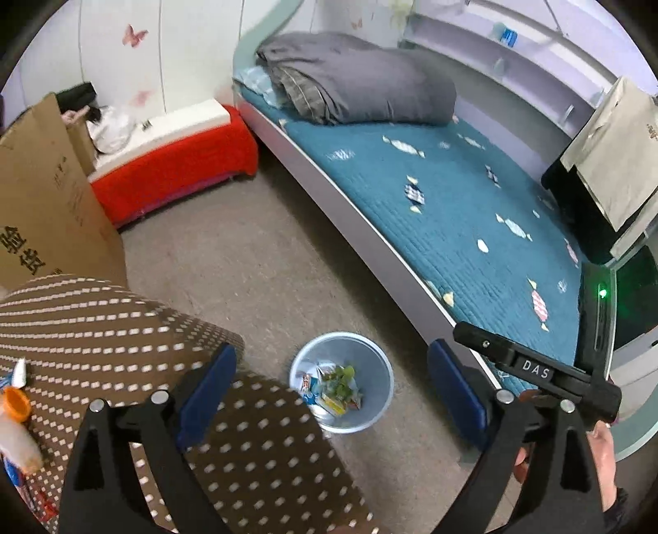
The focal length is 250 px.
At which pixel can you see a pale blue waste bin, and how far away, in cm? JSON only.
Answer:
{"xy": [370, 362], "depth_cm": 63.5}

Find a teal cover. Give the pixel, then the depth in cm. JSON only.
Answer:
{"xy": [452, 214], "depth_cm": 66.8}

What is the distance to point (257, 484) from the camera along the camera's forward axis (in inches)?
3.73

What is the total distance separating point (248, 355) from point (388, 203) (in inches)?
25.51

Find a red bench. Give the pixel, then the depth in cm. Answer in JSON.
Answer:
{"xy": [173, 169], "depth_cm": 86.3}

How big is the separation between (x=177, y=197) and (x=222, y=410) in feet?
3.898

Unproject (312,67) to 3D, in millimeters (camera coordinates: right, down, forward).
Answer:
(-65, -748, 685)

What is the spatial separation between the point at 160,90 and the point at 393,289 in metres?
1.360

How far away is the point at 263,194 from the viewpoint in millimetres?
1172

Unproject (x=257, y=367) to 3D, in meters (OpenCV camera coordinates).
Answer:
(-0.241, 0.308, 0.773)

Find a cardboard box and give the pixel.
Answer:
(41, 197)

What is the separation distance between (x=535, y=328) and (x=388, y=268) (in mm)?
451

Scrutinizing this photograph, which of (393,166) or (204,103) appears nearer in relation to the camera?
(393,166)

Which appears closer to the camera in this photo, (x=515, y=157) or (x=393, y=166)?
(x=393, y=166)

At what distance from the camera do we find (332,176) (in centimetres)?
68.9

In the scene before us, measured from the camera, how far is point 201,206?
1.078 metres

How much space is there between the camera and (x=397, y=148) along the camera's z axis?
2.695 feet

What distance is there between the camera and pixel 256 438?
109 millimetres

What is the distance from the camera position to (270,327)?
85.4 centimetres

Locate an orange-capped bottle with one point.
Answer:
[17,423]

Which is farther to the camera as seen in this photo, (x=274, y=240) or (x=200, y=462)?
(x=274, y=240)

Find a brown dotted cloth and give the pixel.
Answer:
(103, 329)

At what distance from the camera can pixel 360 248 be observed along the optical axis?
70.7cm
